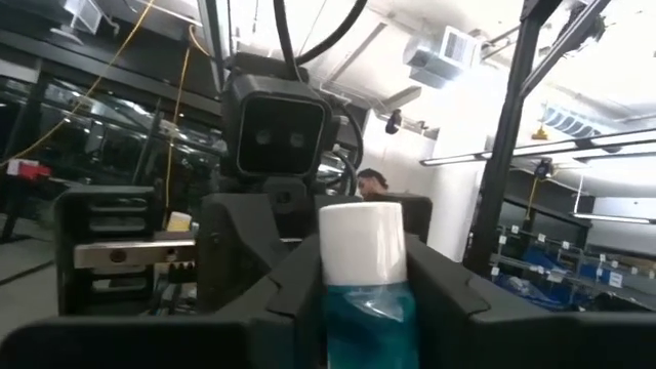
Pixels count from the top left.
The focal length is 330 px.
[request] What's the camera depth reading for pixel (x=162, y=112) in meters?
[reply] 4.55 m
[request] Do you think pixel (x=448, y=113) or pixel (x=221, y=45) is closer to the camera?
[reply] Pixel (x=221, y=45)
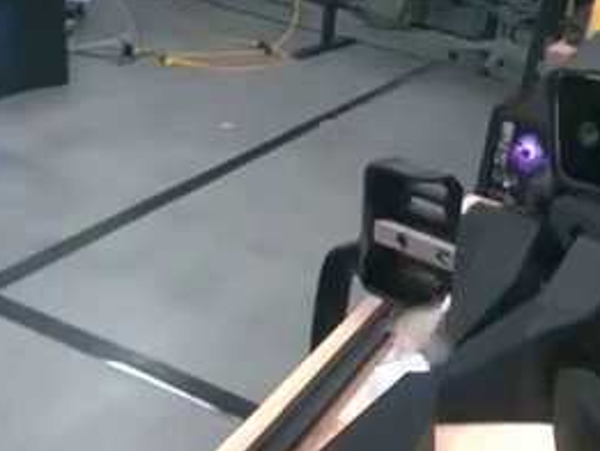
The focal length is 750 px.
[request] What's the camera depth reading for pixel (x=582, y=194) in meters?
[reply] 0.24 m
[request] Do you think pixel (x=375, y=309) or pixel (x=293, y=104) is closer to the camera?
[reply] Pixel (x=375, y=309)
